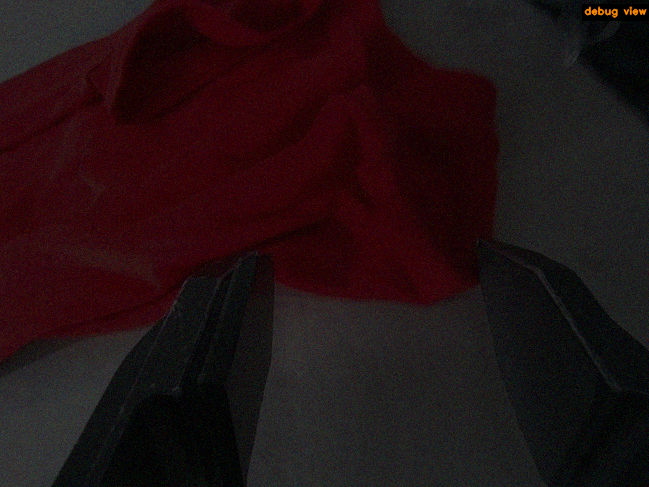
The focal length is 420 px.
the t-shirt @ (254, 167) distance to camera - 0.12 m
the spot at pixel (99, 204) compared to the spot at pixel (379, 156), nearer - The spot at pixel (379, 156)
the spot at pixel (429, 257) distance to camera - 0.10 m
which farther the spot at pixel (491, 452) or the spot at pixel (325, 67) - The spot at pixel (325, 67)
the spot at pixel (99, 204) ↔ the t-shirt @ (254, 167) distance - 0.06 m
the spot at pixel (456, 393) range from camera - 0.09 m
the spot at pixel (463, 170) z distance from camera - 0.12 m
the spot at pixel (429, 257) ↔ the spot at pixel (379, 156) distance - 0.03 m
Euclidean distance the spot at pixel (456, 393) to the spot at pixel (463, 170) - 0.06 m
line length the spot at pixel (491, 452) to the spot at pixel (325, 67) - 0.12 m
